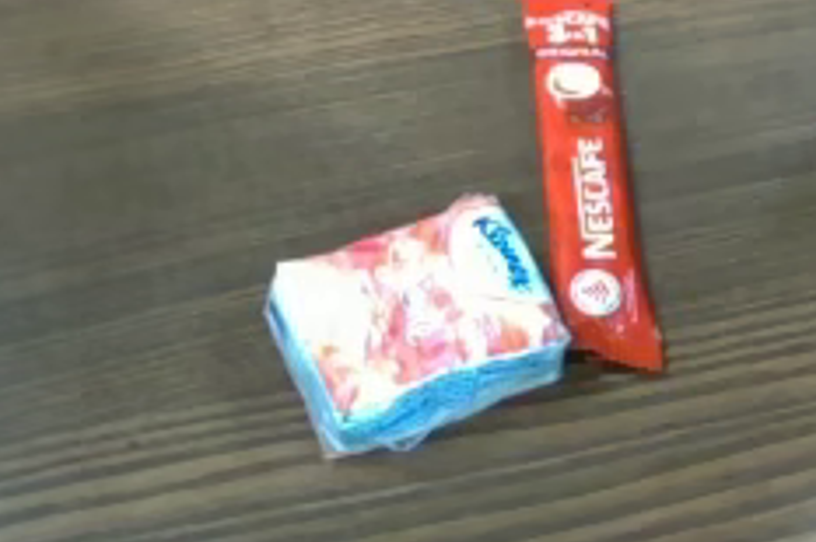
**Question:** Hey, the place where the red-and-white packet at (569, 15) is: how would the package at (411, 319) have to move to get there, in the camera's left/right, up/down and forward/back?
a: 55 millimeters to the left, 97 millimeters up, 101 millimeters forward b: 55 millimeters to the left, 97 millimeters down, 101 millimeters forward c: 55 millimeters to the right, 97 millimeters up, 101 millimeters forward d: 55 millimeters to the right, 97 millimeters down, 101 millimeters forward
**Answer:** c

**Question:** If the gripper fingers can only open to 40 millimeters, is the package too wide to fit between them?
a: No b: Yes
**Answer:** b

